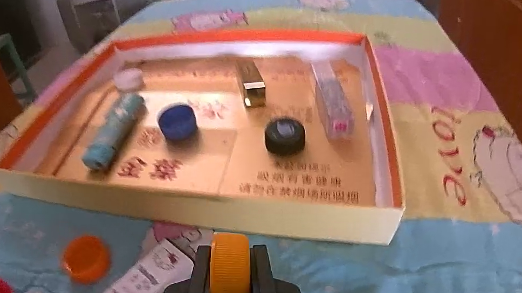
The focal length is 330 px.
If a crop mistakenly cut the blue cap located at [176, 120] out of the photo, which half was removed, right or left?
Left
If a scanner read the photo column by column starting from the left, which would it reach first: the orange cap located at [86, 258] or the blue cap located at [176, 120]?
The orange cap
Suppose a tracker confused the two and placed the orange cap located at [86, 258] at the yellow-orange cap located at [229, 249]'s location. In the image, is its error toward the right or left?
Right
